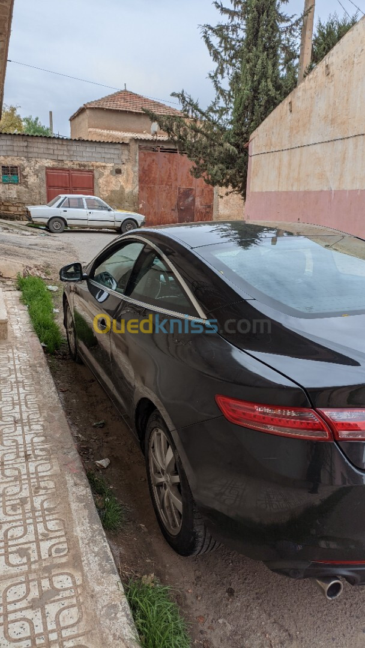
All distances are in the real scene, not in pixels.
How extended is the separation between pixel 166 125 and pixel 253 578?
61.1 ft

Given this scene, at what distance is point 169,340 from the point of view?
229 cm

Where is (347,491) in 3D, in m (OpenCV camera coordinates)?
(0.55, 0.56, 1.57)

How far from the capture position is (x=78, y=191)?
22484 mm

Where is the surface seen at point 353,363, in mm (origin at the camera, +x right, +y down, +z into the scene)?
(597, 139, 1648)

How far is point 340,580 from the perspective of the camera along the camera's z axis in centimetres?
172

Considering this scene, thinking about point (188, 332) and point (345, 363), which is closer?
point (345, 363)

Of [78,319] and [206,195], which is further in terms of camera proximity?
[206,195]

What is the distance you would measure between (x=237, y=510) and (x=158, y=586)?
0.69 meters

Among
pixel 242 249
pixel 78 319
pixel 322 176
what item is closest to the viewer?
pixel 242 249

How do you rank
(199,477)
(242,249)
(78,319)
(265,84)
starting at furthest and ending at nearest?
(265,84) > (78,319) > (242,249) > (199,477)

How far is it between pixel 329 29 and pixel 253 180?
7.64 metres

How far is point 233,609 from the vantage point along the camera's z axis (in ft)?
6.95

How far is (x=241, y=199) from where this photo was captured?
24.5 meters

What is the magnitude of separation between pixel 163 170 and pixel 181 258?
72.8 ft

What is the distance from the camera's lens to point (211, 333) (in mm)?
2059

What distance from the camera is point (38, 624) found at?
1.83 meters

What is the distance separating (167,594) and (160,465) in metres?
0.57

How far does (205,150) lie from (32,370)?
1598 centimetres

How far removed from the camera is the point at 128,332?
282 cm

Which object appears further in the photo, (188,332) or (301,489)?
(188,332)

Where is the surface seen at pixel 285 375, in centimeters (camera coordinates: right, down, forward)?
(36, 18, 166)

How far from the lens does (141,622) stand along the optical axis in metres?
1.92
